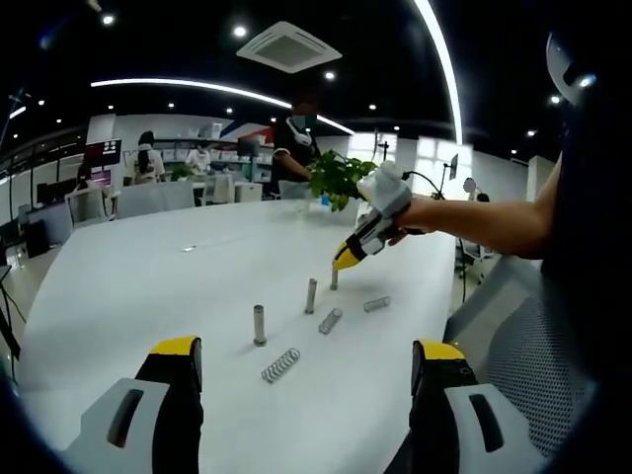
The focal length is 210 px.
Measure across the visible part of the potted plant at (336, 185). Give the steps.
Real span ≈ 21.7 cm
Edges: (330, 204), (345, 157)
Span in the image = √((345 − 330)² + (204 − 157)²) = 49 px
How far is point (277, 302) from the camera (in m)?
0.331
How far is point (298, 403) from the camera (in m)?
0.163
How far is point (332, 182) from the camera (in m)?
0.846
